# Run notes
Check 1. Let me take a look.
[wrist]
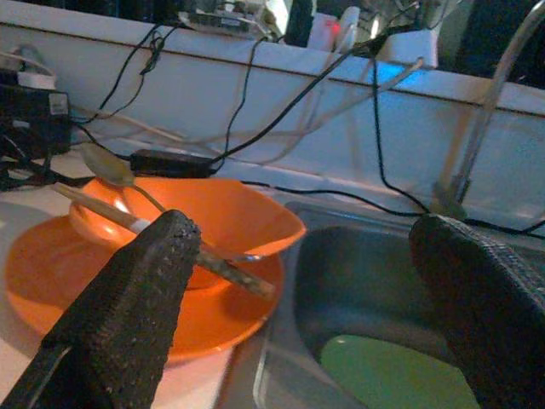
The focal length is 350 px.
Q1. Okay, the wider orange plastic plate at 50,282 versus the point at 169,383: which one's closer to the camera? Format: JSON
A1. {"value": "point at 169,383"}

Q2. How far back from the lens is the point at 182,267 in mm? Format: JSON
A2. {"value_mm": 87}

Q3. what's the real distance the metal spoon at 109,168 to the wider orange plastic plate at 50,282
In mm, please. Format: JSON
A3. {"value_mm": 118}

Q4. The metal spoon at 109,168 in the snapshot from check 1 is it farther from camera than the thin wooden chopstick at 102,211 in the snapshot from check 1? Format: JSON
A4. {"value": true}

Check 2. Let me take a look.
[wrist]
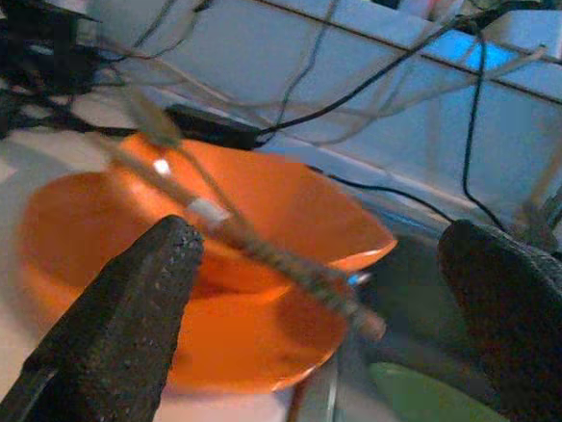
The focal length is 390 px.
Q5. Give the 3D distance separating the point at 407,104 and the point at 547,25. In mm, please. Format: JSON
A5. {"value_mm": 172}

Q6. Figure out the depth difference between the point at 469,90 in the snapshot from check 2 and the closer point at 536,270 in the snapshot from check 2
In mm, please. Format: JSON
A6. {"value_mm": 411}

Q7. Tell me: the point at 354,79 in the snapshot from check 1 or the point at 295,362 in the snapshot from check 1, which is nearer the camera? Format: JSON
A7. {"value": "point at 295,362 in the snapshot from check 1"}

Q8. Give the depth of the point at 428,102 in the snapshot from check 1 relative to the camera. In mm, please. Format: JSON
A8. {"value_mm": 525}

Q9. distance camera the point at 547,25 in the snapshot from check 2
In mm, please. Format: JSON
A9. {"value_mm": 432}

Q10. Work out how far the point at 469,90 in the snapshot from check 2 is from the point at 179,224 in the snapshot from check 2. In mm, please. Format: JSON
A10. {"value_mm": 496}

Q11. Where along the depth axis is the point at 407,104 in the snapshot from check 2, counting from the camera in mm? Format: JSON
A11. {"value_mm": 504}

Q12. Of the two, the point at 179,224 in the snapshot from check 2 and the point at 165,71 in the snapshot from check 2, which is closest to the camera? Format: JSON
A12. {"value": "point at 179,224 in the snapshot from check 2"}

